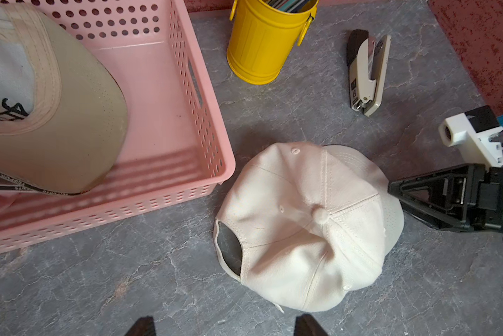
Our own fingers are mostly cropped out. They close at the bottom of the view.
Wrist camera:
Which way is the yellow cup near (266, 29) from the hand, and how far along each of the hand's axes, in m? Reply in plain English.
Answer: 0.052 m to the right, 0.119 m up and 0.288 m forward, gripper frame.
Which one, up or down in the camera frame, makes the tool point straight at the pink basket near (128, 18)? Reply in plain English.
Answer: Shift up.
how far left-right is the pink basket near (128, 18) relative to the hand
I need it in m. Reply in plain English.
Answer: Just about 0.128 m to the left.
